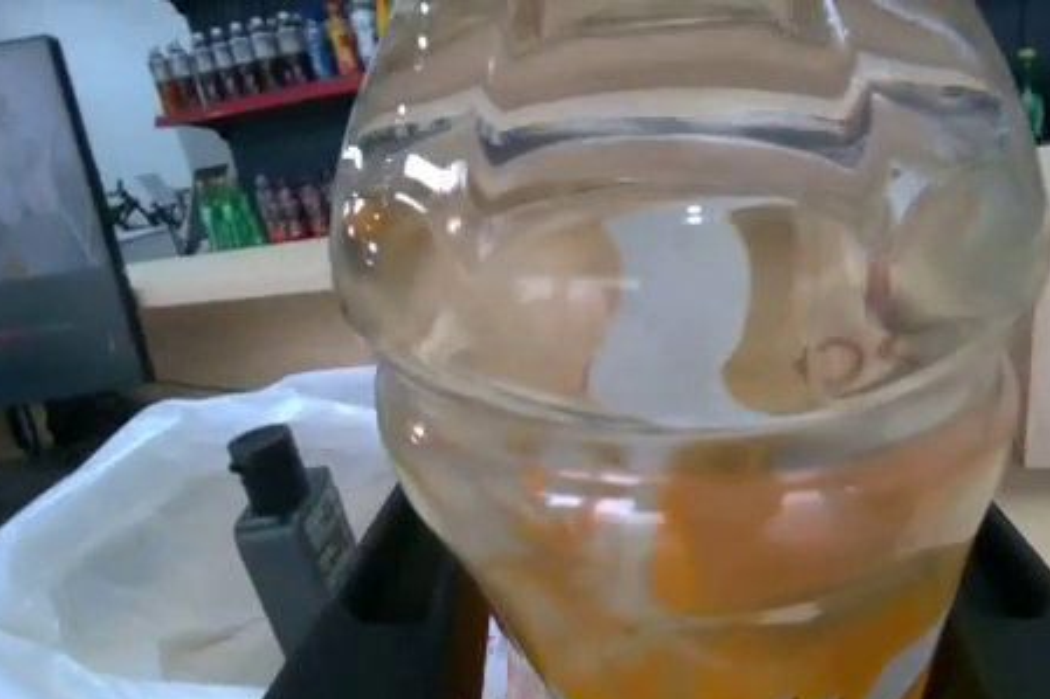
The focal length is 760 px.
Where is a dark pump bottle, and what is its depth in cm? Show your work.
Location: (295, 536)
Edges: (240, 553), (343, 510)
Apparent size = sqrt((343 - 240)**2 + (553 - 510)**2) = 112 px
Physical size ~ 5.8 cm
Distance from the camera = focal length * physical size / apparent size = 760 * 5.8 / 112 = 39.4 cm
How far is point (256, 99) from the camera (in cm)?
204.7
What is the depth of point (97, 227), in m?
0.633
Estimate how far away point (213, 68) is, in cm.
201.7
